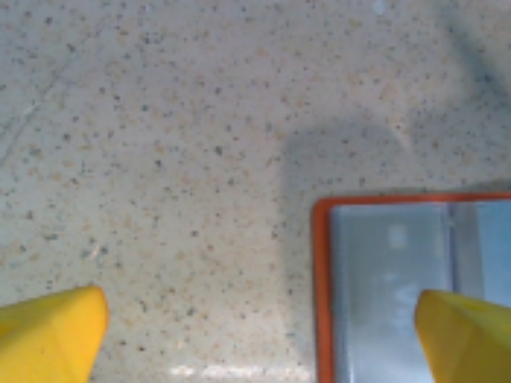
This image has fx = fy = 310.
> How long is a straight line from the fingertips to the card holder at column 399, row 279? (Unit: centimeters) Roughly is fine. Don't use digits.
Eight centimetres
